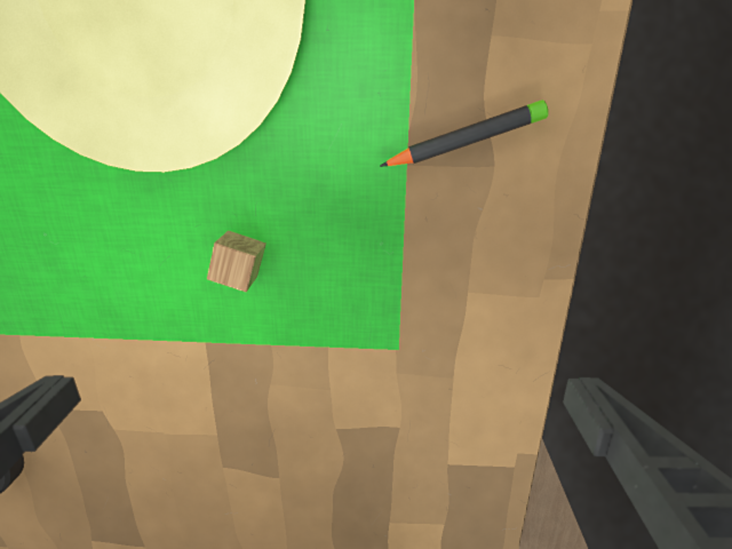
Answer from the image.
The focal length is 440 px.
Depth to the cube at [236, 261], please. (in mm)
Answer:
314 mm.
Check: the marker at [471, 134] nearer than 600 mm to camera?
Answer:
Yes.
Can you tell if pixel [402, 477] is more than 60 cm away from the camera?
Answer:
No.
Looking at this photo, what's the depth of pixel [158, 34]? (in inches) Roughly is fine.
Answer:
11 in.
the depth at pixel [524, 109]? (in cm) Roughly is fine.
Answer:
28 cm.
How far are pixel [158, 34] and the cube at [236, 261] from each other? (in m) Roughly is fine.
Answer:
0.15 m.
